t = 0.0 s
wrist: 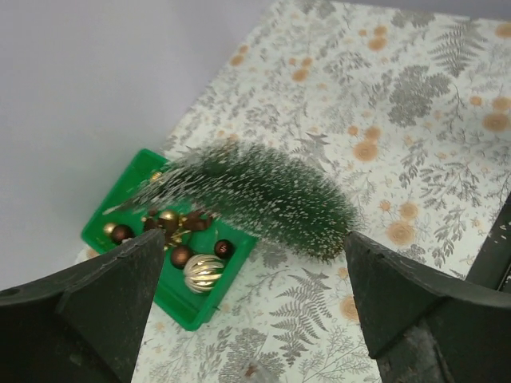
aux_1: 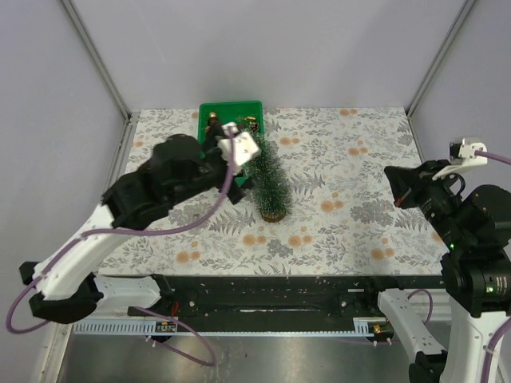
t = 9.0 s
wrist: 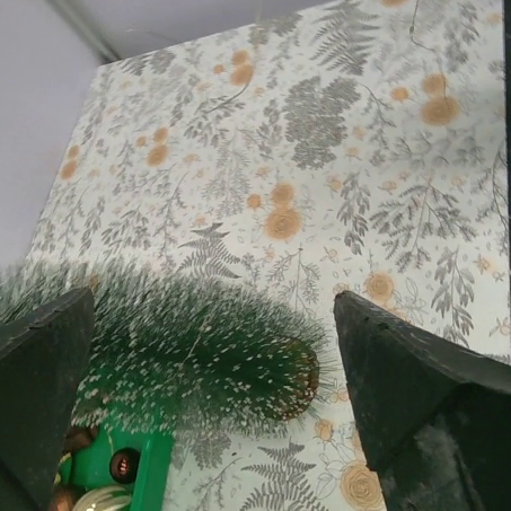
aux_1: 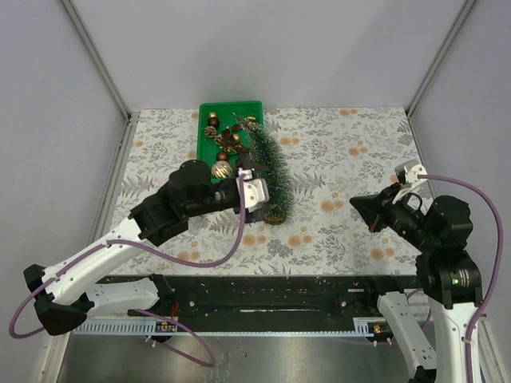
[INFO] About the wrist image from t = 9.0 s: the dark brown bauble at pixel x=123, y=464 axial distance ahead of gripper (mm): 44
